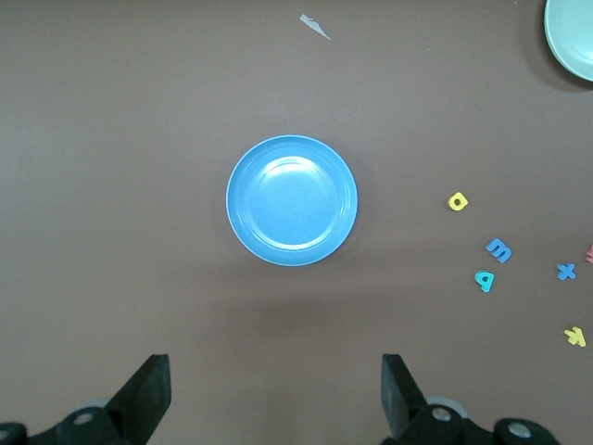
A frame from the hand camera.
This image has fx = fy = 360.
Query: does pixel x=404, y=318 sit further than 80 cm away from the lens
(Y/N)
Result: N.
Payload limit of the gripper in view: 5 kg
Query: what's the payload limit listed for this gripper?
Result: The gripper's payload limit is listed as 5 kg.
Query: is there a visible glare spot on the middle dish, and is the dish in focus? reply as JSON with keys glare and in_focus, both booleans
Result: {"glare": true, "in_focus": true}
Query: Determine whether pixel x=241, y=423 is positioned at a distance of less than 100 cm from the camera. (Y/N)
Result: Y.
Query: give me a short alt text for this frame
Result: A robot gripper's view of a table with dishes and small colorful letter-shaped pieces.
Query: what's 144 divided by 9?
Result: It's 16
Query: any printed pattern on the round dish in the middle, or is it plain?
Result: It's plain and glossy, with no printed pattern.
